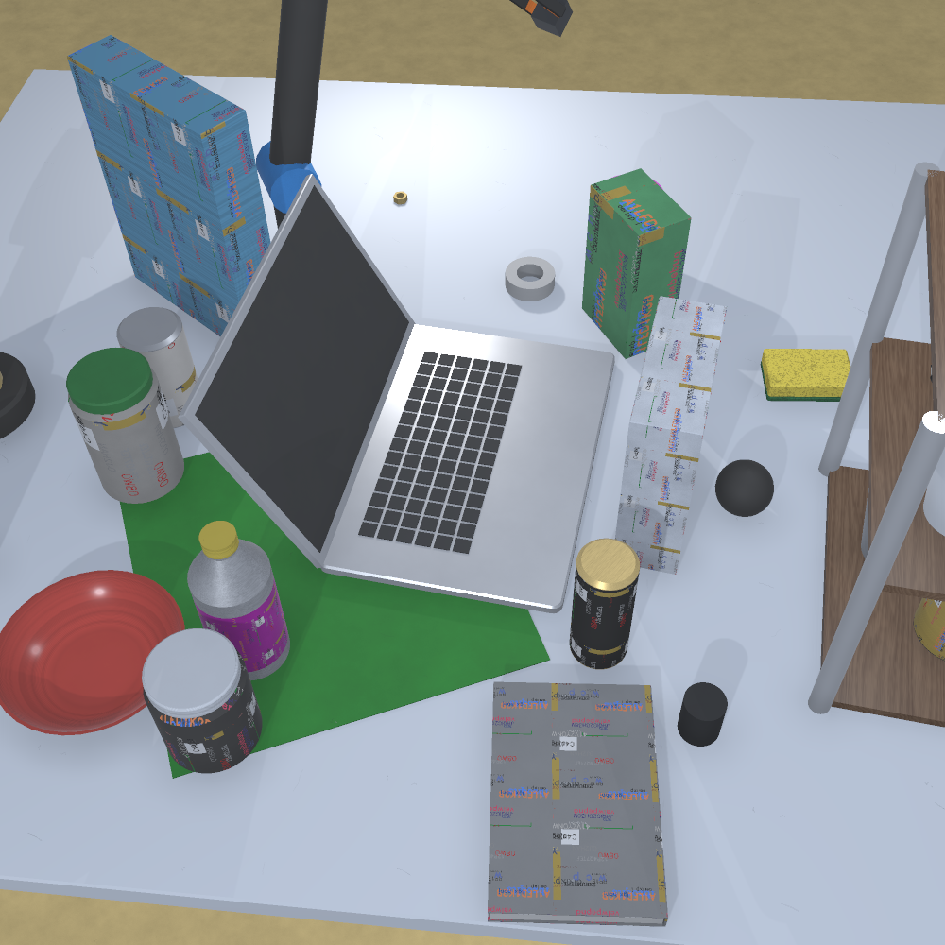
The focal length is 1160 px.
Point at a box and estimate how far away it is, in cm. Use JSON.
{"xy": [668, 430], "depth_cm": 97.2}
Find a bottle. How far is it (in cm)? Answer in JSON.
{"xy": [239, 597], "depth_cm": 96.0}
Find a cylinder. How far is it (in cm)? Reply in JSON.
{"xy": [702, 713], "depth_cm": 97.2}
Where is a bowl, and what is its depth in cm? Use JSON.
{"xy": [83, 651], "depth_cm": 107.0}
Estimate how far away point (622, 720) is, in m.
0.998
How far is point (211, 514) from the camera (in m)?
1.176
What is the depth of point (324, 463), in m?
1.145
